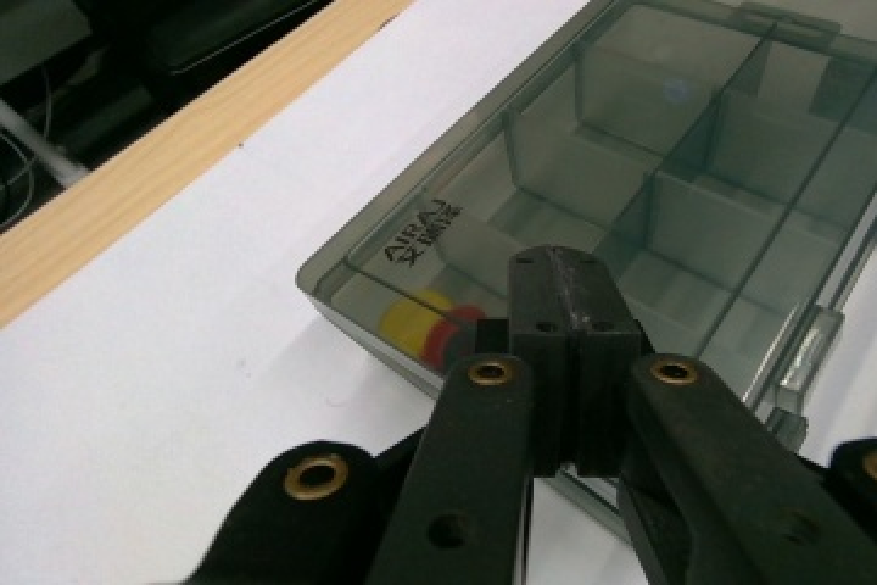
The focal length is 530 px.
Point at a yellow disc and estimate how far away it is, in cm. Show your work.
Location: (408, 322)
Edge pixels: (395, 343), (430, 290)
Size in pixels = √((430 − 395)² + (343 − 290)²) = 64 px
Actual size ≈ 2.0 cm
Depth = focal length × actual size ÷ size in pixels = 530 × 2.0 ÷ 64 = 16.6 cm
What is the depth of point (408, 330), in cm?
15.4
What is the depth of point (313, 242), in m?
0.235
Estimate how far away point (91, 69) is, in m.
1.560
